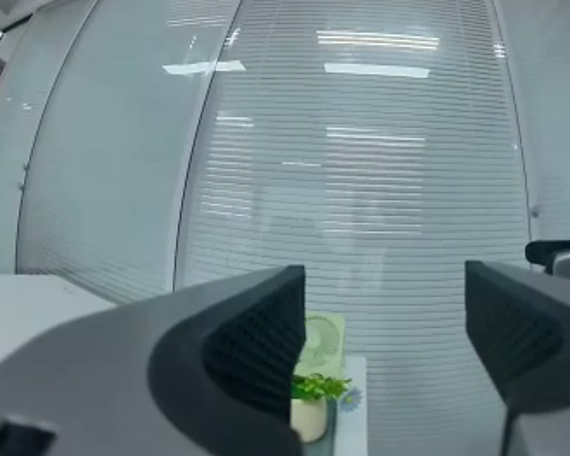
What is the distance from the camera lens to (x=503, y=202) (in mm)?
545

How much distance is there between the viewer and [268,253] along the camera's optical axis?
802mm

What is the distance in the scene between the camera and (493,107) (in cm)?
54.0

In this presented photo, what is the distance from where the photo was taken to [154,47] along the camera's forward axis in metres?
0.944

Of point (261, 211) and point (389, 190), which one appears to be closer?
point (389, 190)

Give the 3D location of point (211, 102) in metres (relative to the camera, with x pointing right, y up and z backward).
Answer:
(-0.270, 0.402, -0.849)

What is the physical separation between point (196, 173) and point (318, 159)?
40.1cm

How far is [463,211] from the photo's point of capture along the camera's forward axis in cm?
58.9

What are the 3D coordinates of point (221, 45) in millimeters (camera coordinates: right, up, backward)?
(-276, 628, -834)

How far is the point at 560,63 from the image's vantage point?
0.422 metres

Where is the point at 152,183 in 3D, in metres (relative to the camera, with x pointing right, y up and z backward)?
(-0.451, 0.126, -0.907)

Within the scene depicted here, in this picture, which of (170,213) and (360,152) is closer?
(360,152)

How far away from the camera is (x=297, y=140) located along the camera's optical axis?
76.5 cm

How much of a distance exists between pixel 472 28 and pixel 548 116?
1.381 ft

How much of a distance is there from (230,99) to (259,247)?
19.17 inches

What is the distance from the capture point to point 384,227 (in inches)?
26.60

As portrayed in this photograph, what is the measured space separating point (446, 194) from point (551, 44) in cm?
75.2

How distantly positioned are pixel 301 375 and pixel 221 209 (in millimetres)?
506

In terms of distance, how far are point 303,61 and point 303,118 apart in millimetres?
212

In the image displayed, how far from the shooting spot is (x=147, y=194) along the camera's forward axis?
0.914 meters

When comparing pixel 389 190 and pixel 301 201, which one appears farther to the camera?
pixel 301 201
